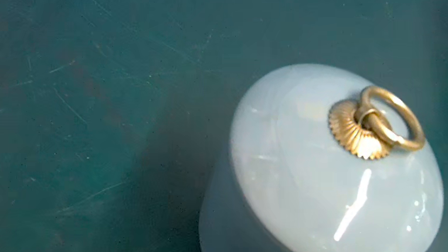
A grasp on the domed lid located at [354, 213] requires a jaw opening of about 6.9 cm.
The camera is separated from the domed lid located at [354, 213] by 10.9 cm.
